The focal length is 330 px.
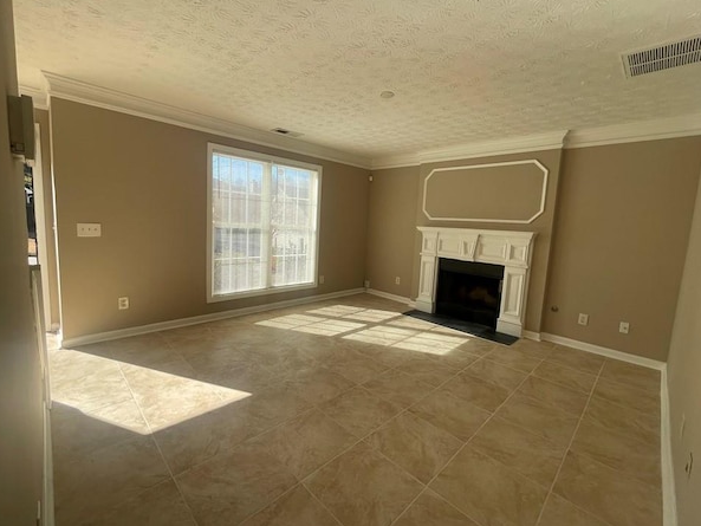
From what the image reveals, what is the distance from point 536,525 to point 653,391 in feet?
7.03

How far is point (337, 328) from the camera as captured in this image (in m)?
4.04

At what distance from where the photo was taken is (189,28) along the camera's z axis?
1.98m

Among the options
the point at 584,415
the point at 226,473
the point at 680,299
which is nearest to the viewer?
the point at 226,473

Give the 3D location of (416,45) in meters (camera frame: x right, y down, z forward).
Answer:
(0.42, -1.37, 2.02)

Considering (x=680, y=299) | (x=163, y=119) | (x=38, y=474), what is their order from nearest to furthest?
(x=38, y=474)
(x=680, y=299)
(x=163, y=119)

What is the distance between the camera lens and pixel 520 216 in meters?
4.04

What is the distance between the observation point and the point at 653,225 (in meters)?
3.22

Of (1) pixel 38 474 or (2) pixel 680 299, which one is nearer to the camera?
(1) pixel 38 474

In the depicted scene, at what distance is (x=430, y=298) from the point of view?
4.88m

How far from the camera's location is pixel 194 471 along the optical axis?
174cm

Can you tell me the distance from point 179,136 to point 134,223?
3.51 ft

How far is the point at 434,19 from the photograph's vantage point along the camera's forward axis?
5.78ft

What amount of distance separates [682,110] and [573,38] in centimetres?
190

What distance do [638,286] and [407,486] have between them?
326 cm

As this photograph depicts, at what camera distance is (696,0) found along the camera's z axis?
1515 millimetres

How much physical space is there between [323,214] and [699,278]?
4.15 m

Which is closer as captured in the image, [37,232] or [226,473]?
[226,473]

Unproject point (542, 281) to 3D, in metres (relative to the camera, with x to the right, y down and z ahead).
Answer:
(2.29, 0.22, 3.88)

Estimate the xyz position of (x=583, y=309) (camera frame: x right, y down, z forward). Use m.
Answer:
(2.64, 0.52, 3.68)

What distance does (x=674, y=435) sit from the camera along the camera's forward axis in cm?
195

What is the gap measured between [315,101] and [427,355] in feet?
8.91
